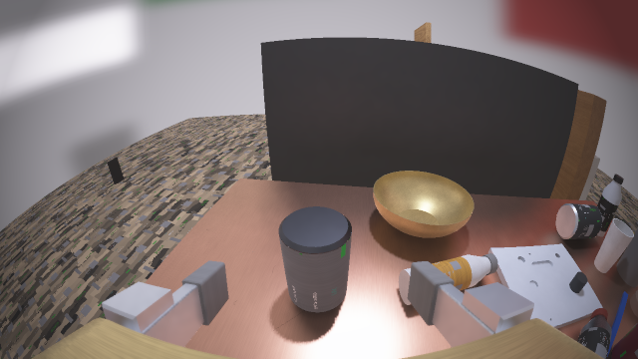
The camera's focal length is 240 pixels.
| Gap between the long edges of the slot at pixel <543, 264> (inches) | 0.7 |
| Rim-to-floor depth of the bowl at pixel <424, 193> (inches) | 2.3 |
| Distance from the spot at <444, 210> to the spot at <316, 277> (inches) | 12.1 |
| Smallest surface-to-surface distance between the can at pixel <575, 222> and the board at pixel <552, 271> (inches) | 1.1 |
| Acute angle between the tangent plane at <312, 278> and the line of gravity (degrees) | 0 |
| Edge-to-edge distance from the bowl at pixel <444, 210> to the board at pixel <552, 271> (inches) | 2.5 |
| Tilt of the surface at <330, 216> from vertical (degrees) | 90 |
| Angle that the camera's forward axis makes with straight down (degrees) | 63 |
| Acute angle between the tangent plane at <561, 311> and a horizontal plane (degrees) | 0 |
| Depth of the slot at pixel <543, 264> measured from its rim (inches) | 0.2 |
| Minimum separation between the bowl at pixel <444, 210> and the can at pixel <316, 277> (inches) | 4.0 |
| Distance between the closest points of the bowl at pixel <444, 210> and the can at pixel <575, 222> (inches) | 9.7 |
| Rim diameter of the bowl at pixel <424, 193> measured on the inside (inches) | 7.0 |
